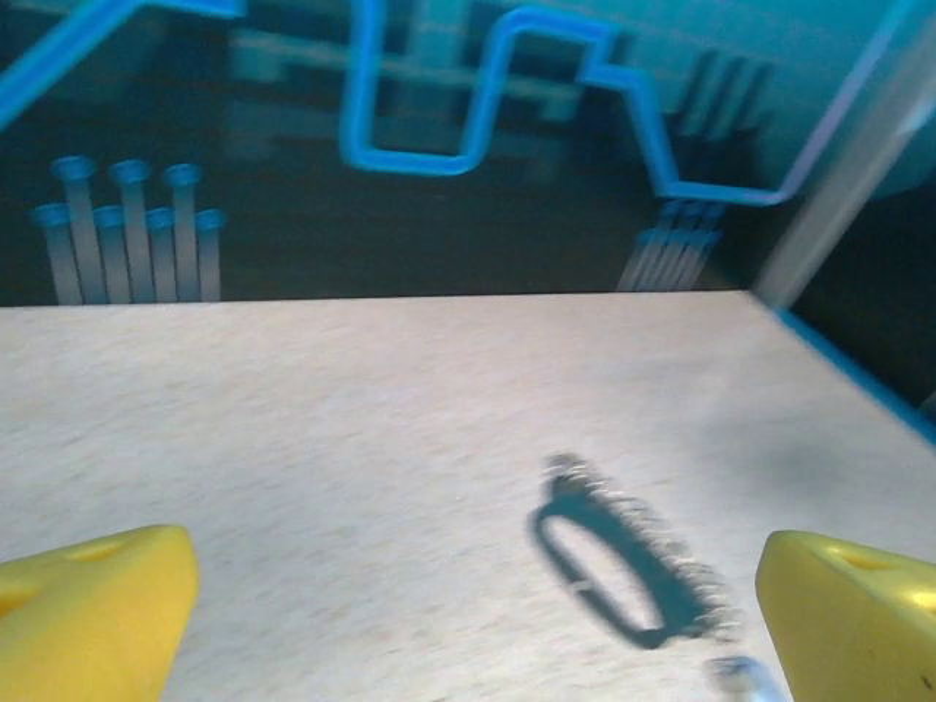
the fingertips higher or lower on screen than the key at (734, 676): higher
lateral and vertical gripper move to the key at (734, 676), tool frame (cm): right 17.1, down 28.5
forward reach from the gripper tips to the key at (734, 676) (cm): 16.7
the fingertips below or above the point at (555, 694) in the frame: above
